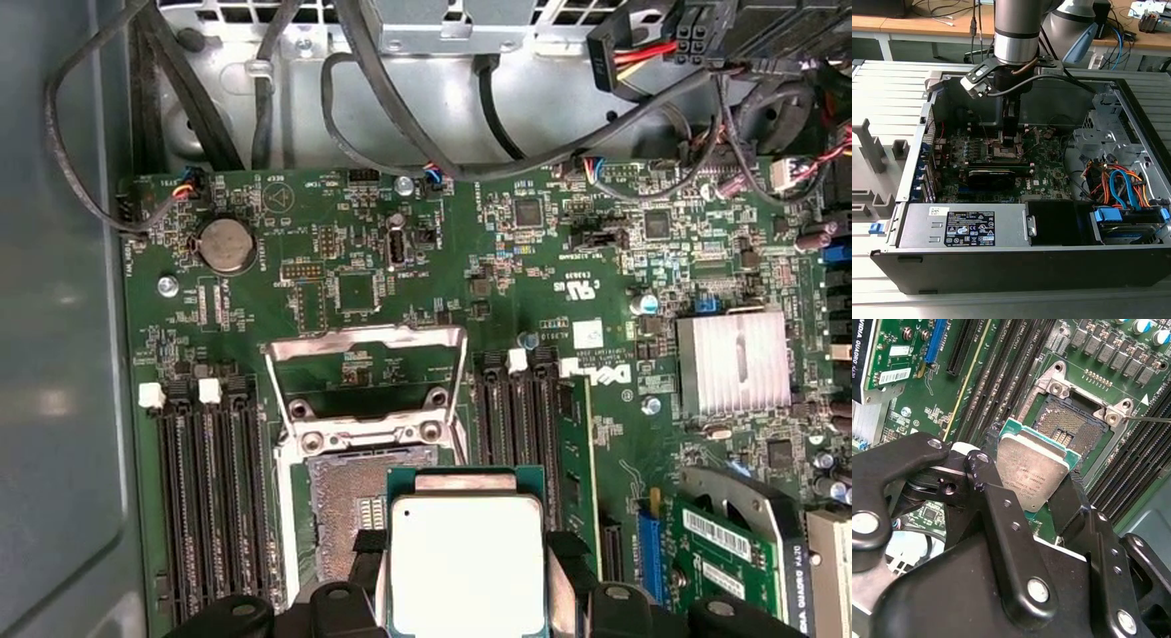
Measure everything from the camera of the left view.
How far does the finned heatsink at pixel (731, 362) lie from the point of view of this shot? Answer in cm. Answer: 22.2 centimetres
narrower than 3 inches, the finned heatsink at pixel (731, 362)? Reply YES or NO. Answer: YES
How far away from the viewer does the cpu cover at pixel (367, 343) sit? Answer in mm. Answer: 211 millimetres
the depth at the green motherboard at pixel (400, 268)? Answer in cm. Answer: 21.4 centimetres
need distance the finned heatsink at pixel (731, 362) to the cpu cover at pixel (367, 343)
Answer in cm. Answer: 15.3 centimetres
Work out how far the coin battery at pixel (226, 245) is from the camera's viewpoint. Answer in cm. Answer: 20.1 centimetres
